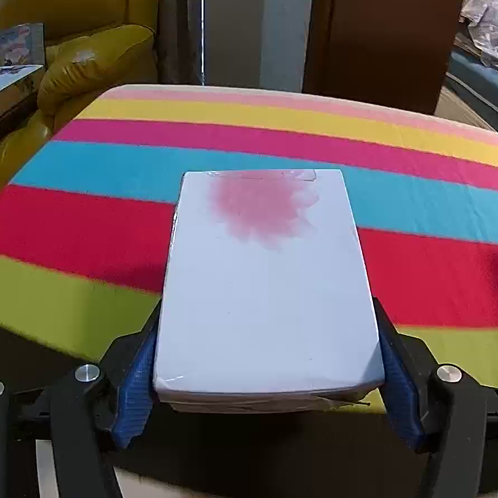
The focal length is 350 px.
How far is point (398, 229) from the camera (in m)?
0.204
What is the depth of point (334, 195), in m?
0.134
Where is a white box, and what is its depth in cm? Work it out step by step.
Position in the image: (262, 292)
Opposite edges: (162, 291), (370, 291)
Size in the image = 370 − 162 = 208 px
Actual size ≈ 6.6 cm
Depth = focal length × actual size ÷ size in the image = 350 × 6.6 ÷ 208 = 11.1 cm
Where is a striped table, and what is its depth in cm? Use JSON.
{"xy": [463, 163], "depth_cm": 26.8}
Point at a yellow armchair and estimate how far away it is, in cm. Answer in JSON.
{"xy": [66, 18], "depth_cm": 93.9}
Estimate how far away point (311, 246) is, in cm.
11.7
